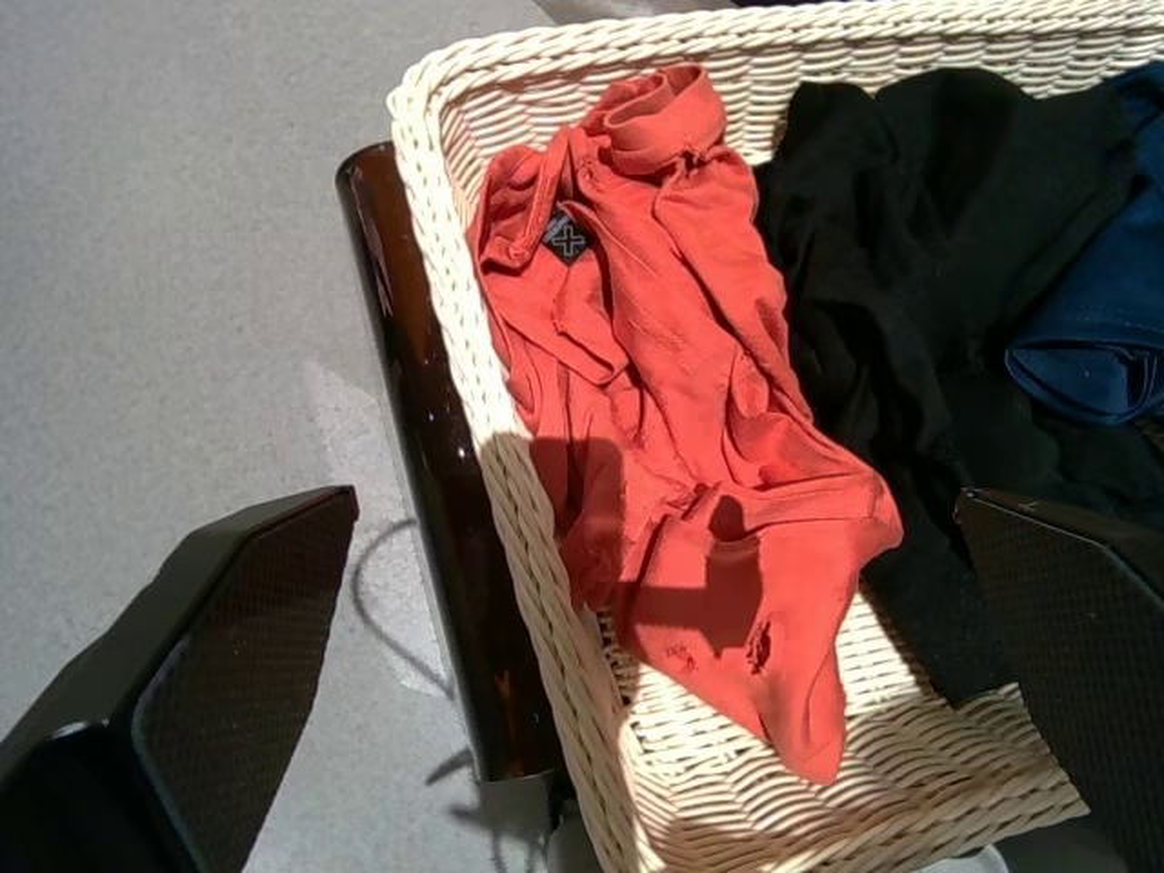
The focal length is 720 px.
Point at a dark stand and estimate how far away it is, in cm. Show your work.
Position in the image: (428, 455)
Edge pixels: (364, 150), (524, 776)
Size in pixels = √((524 - 364)² + (776 - 150)²) = 646 px
Real size ≈ 27.6 cm
Depth = focal length × real size / size in pixels = 720 × 27.6 / 646 = 30.8 cm
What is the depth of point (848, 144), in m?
0.30
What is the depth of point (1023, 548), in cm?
8.6
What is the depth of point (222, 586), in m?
0.08
